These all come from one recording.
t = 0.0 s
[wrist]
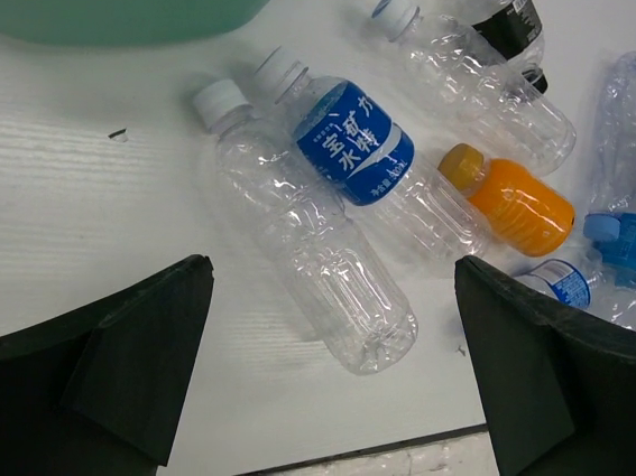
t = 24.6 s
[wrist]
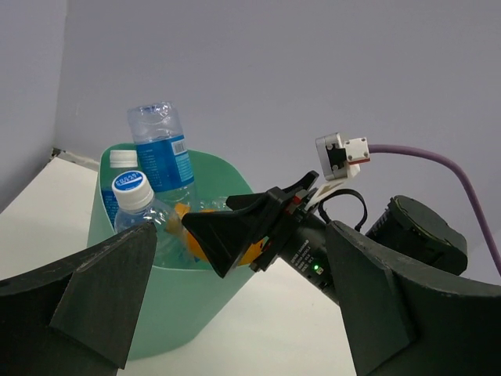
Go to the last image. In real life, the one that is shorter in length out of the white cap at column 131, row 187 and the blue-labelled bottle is the white cap.
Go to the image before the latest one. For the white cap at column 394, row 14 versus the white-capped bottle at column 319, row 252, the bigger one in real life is the white-capped bottle.
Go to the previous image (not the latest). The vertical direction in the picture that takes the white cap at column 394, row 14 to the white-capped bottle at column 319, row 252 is down.
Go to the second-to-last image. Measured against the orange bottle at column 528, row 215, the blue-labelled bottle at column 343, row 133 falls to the left in the image.
